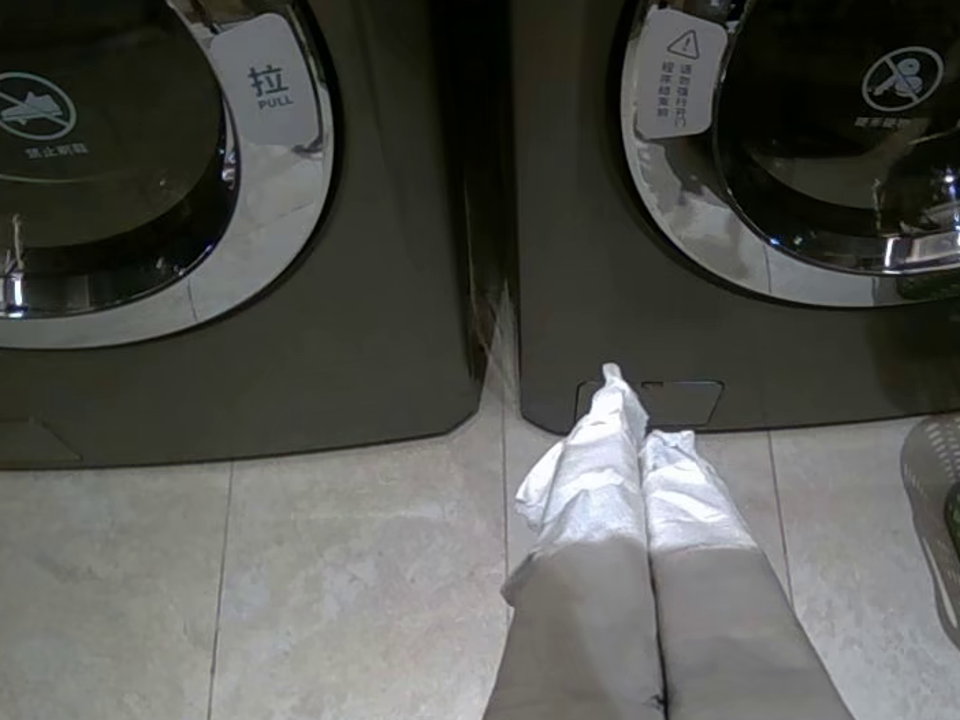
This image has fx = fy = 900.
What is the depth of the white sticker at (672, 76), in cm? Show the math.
Actual size: about 5.3 cm
Edges: (638, 69), (714, 85)
Size in pixels = sqrt((714 - 638)^2 + (85 - 69)^2) = 78 px
Depth = focal length * actual size / size in pixels = 900 * 5.3 / 78 = 61.2 cm
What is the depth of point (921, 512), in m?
1.115
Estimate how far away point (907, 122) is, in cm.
66.1
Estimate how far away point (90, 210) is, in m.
0.695
